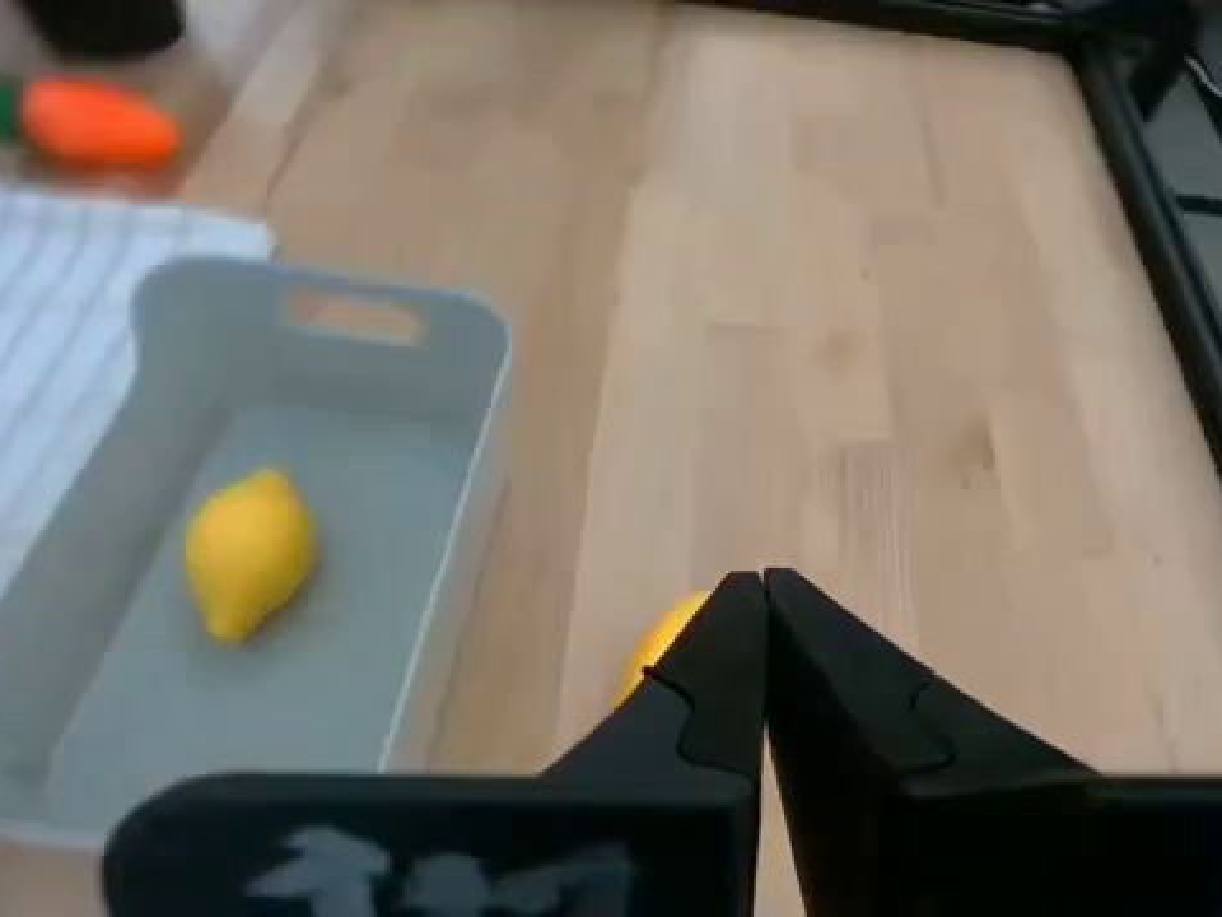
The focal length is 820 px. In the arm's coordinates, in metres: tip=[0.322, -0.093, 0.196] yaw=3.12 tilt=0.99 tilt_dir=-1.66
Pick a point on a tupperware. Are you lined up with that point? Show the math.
Tupperware: pixel (370, 612)
Where the gripper would land if it went straight down: (647, 875)
Error right in the image ≈ -0.112 m
Error up in the image ≈ 0.092 m
Image right, in the arm's axes = (cos(yaw), sin(yaw)) = (cos(3.12), sin(3.12)) = (-1.000, 0.022)
Image up, in the arm's axes = (-sin(yaw), cos(yaw)) = (-0.022, -1.000)
Move = error right * image right + error up * image up = -0.112 * (-1.000, 0.022) + 0.092 * (-0.022, -1.000) = (0.110, -0.094) m
Target = tip + move = (0.322, -0.093) + (0.110, -0.094) = (0.432, -0.187) m
Distance to move = sqrt(0.110^2 + (-0.094)^2) = 0.145 m
Lined up (within 0.02 m)? 0.145 >= 0.02, so no
